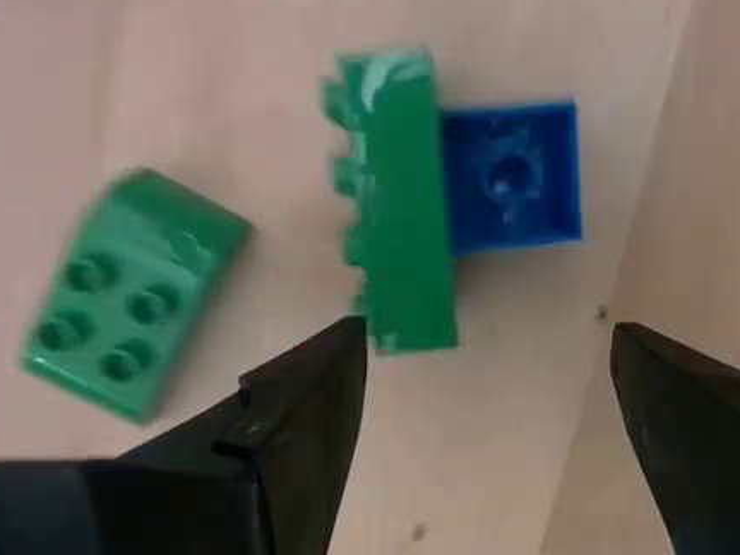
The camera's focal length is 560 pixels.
Which piece, left or right, would the blue block at (509,144) land in if the picture were sliced top to bottom at a point between the green block at (160,238) and the blue block at (509,144)?
Answer:
Right
Is pulling the blue block at (509,144) to the left in the photo a way to move it away from the green block at (160,238)?
Answer:
No
If the photo is trimmed a little at a time from the top, which of the blue block at (509,144) or the green block at (160,238) gets cut off first?
Answer:
The blue block
